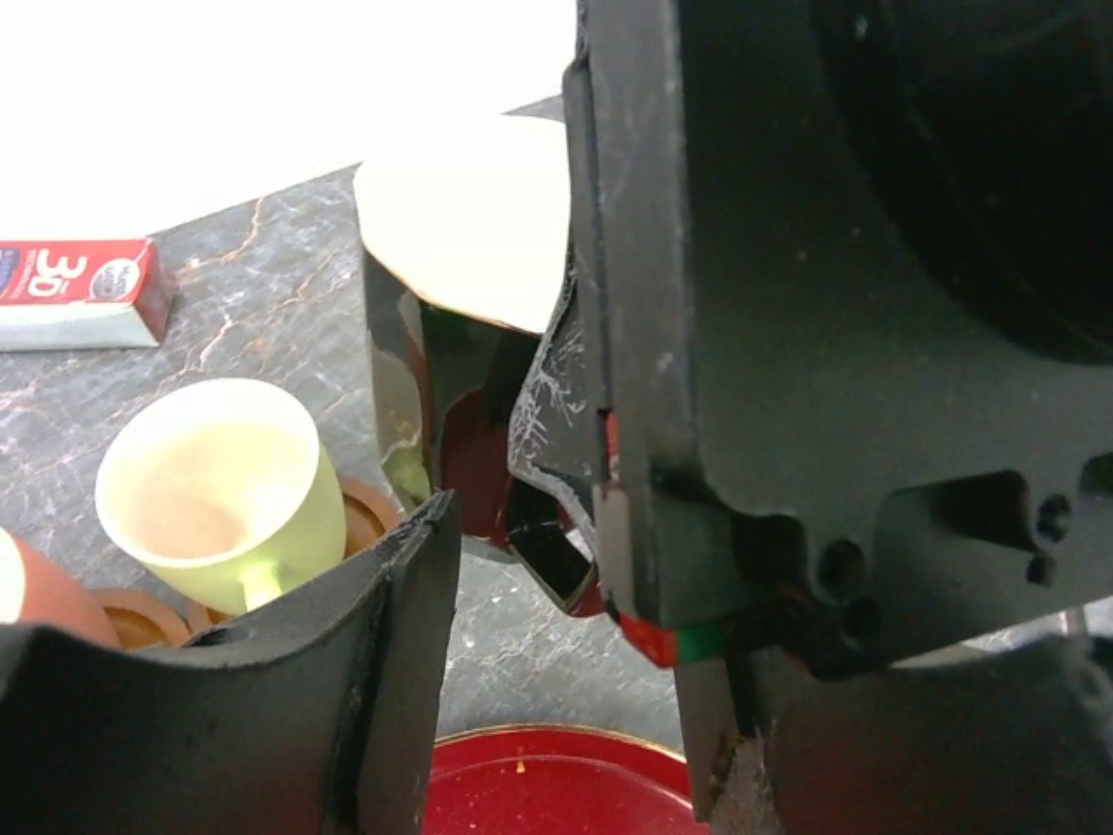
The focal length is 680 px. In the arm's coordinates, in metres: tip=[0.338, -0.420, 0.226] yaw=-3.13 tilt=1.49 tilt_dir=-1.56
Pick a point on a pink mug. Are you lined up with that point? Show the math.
Pink mug: at (40, 592)
Where the gripper would land if lowered straight down: (557, 509)
Error right in the picture ≈ -0.179 m
Error up in the picture ≈ 0.019 m (measured parallel to the ground, though from here the point appears below the landing spot)
Picture right, in the arm's axes = (cos(yaw), sin(yaw)) = (cos(-3.13), sin(-3.13)) = (-1.000, -0.012)
Picture up, in the arm's axes = (-sin(yaw), cos(yaw)) = (0.012, -1.000)
Move = error right × picture right + error up × picture up = -0.179 × (-1.000, -0.012) + 0.019 × (0.012, -1.000) = (0.179, -0.017) m
New position = tip + move = (0.338, -0.420) + (0.179, -0.017) = (0.517, -0.437) m
Length of the move = √(0.179² + (-0.017)²) = 0.180 m
Lined up (within 0.02 m)? 0.180 ≥ 0.02, so no
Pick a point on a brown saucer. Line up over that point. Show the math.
Brown saucer: at (145, 625)
Where the gripper would land if lowered straight down: (557, 509)
Error right in the picture ≈ -0.188 m
Error up in the picture ≈ 0.038 m (measured parallel to the ground, though from here the point appears below the landing spot)
Picture right, in the arm's axes = (cos(yaw), sin(yaw)) = (cos(-3.13), sin(-3.13)) = (-1.000, -0.012)
Picture up, in the arm's axes = (-sin(yaw), cos(yaw)) = (0.012, -1.000)
Move = error right × picture right + error up × picture up = -0.188 × (-1.000, -0.012) + 0.038 × (0.012, -1.000) = (0.188, -0.036) m
New position = tip + move = (0.338, -0.420) + (0.188, -0.036) = (0.526, -0.456) m
Length of the move = √(0.188² + (-0.036)²) = 0.191 m
Lined up before the move (within 0.02 m)? 0.191 ≥ 0.02, so no
